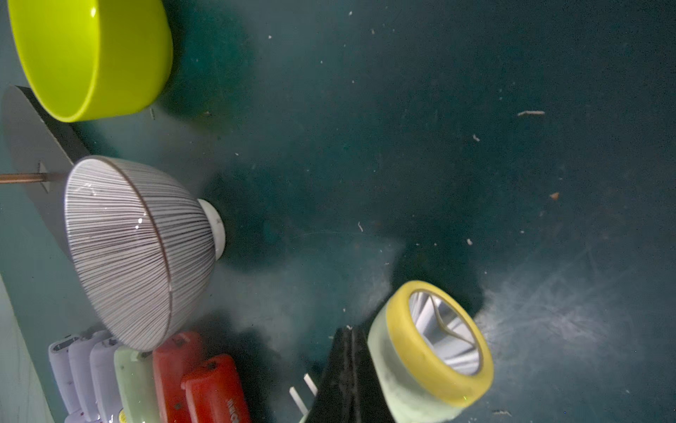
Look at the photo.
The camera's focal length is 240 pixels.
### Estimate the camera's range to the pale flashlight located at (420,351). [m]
0.090 m.

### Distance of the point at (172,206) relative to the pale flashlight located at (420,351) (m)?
0.144 m.

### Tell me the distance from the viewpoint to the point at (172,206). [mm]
134 mm.

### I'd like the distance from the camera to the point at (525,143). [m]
0.102 m.

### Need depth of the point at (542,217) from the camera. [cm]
10.3 cm.

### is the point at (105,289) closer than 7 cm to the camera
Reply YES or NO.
NO.

